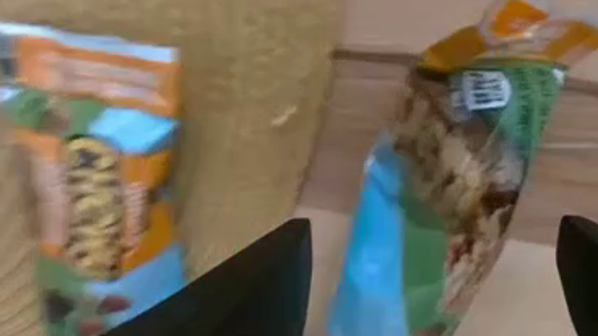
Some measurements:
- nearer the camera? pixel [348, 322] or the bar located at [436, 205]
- Going with the bar located at [436, 205].
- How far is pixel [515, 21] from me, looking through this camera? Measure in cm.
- Looks like 10 centimeters.
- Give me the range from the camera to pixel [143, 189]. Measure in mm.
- The depth is 124 millimeters.
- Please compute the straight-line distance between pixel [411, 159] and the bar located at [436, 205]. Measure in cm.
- 1 centimeter or so.
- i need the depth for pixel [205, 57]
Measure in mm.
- Depth: 120 millimeters.
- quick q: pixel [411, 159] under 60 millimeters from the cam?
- No
